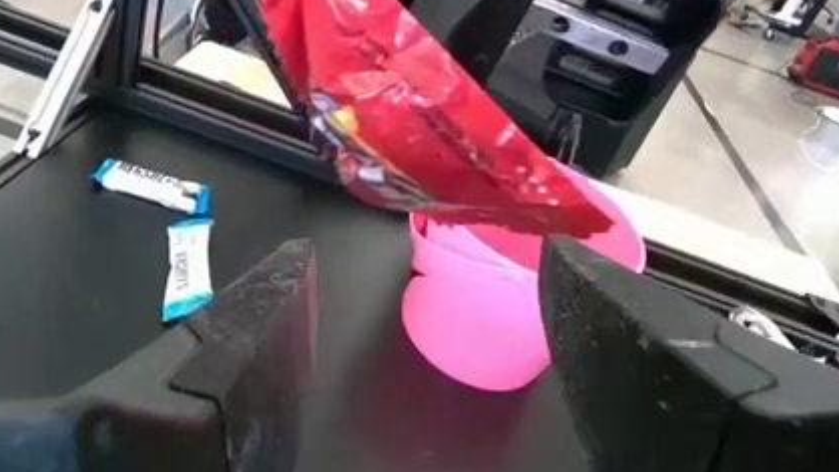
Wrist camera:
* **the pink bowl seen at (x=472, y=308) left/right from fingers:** Right by 58 mm.
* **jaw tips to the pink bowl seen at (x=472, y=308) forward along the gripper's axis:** 245 mm.
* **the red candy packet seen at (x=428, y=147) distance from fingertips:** 22 mm.
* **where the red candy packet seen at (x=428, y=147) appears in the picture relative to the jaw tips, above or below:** Above.
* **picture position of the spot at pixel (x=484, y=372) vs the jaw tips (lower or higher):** Lower.
